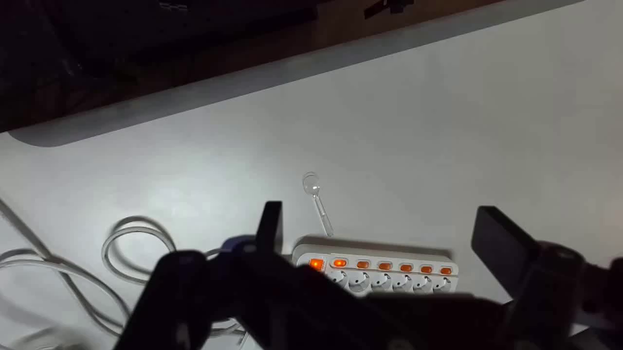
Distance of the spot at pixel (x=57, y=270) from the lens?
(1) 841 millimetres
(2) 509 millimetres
2
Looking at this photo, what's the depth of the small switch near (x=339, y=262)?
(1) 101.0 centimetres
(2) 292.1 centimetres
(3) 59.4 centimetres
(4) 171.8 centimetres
3
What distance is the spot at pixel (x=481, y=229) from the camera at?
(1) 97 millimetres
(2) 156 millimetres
2
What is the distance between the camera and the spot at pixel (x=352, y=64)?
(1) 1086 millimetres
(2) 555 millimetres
2
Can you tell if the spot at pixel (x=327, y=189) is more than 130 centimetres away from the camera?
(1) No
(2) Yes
1
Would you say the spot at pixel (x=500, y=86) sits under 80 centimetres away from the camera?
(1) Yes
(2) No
1
